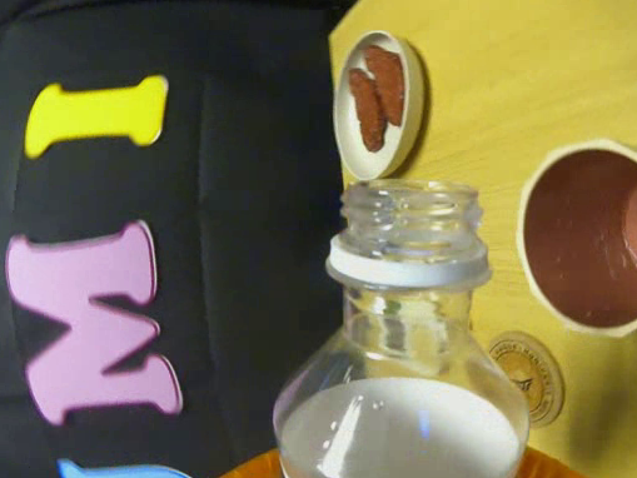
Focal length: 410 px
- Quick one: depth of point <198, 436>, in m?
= 0.627
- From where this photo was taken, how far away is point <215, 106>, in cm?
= 76.5
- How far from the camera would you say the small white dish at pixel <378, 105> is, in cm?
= 48.5
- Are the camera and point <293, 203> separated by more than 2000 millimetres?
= no
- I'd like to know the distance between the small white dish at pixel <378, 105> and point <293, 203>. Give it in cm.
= 31.5
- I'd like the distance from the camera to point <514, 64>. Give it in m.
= 0.284
